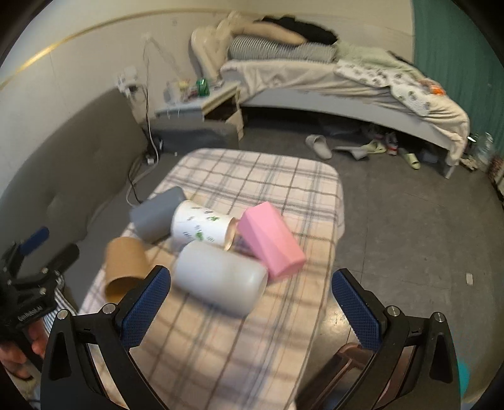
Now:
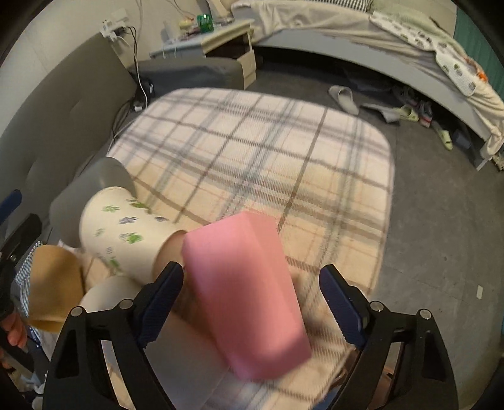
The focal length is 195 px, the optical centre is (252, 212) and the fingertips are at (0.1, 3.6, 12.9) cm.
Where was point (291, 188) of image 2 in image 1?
[283, 201]
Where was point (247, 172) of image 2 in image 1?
[259, 196]
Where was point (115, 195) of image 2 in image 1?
[193, 203]
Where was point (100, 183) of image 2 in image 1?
[178, 199]
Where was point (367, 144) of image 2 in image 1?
[323, 175]
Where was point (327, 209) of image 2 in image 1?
[302, 208]
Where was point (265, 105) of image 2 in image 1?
[263, 160]
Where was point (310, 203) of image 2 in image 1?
[293, 206]
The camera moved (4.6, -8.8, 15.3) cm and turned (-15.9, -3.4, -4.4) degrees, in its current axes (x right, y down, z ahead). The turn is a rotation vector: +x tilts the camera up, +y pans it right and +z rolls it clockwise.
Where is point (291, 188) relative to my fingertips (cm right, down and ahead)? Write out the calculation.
Match in image 1: (283, 201)
Lens distortion: small
With the camera's turn undone = (283, 201) rotated by (15.9, 3.4, 4.4) degrees = (300, 147)
Disparity in y = 147 - 188 = -41 px
Pixels from centre = 147 - 212 = -65 px
Depth = (focal length * move down - pixels from centre * move ahead) / disparity = (195 * (-8.8) - (-65) * 15.3) / (-41) = (-1716 - (-994.5)) / (-41) = -721.5 / (-41) = 17.6 cm
Right of the camera = (x - centre x) * depth / focal length = (291 - 252) * 17.6 / 195 = 3.5 cm
Down from the camera = (y - centre y) * depth / focal length = (188 - 212) * 17.6 / 195 = -2.2 cm
From the fingertips = (right, down, depth) - fingertips = (3.5, -2.2, 17.6) - (0.1, 3.6, 12.9) = (3.4, -5.8, 4.7) cm
Between the fingers? no
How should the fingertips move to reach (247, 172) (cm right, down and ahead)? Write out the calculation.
Match in image 1: (259, 196)
Lens distortion: small
With the camera's turn undone = (259, 196) rotated by (15.9, 3.4, 4.4) degrees = (275, 140)
Disparity in y = 140 - 172 = -32 px
Pixels from centre = 140 - 212 = -72 px
Depth = (focal length * move down - pixels from centre * move ahead) / disparity = (195 * (-8.8) - (-72) * 15.3) / (-32) = (-1716 - (-1101.6)) / (-32) = -614.4 / (-32) = 19.2 cm
Right of the camera = (x - centre x) * depth / focal length = (247 - 252) * 19.2 / 195 = -0.5 cm
Down from the camera = (y - centre y) * depth / focal length = (172 - 212) * 19.2 / 195 = -3.9 cm
From the fingertips = (right, down, depth) - fingertips = (-0.5, -3.9, 19.2) - (0.1, 3.6, 12.9) = (-0.6, -7.5, 6.3) cm
Between the fingers? no
